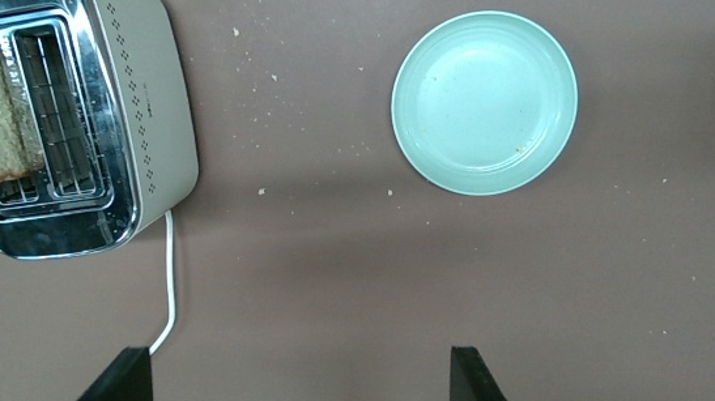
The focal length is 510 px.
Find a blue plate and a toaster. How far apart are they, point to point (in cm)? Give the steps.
Blue plate: at (485, 88), depth: about 55.5 cm
Toaster: at (83, 39), depth: about 39.6 cm
Gap in the image plane: about 36.4 cm
Depth gap = 55.5 - 39.6 = 15.9 cm
Total distance = sqrt(gap in the image plane^2 + depth gap^2) = sqrt(36.4^2 + 15.9^2) = 39.7 cm
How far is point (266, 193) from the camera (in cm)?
60.0
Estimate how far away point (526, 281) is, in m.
0.605
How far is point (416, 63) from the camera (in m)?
0.548
